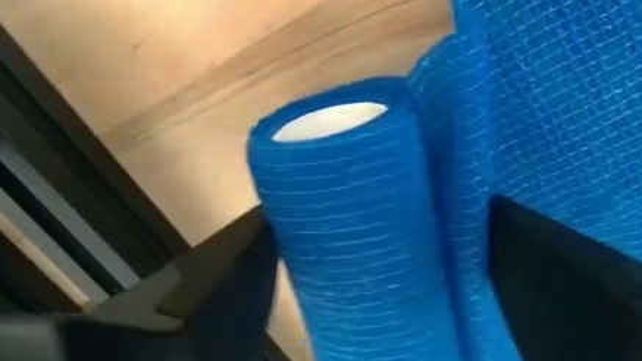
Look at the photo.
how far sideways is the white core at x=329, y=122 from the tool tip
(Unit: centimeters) Left by 1.1 cm
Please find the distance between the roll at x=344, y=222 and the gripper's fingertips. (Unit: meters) About 0.027 m
